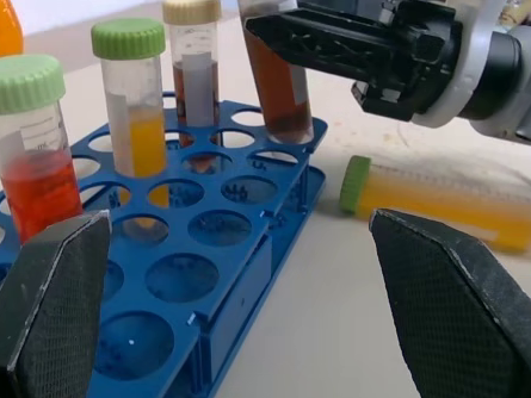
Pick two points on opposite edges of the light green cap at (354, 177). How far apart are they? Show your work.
True size ≈ 3.5 cm
Edge pixels: (344, 211), (362, 156)
Apparent size = √((362 − 344)² + (211 − 156)²) = 58 px
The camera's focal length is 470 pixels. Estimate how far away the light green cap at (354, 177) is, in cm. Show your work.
Distance from the camera = focal length × true size ÷ apparent size = 470 × 3.5 ÷ 58 = 28.4 cm
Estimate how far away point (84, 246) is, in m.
0.09
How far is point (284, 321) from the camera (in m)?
0.21
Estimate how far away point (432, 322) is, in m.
0.08
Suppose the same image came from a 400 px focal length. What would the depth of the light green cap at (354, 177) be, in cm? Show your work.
Distance from the camera = focal length × true size ÷ apparent size = 400 × 3.5 ÷ 58 = 24.1 cm
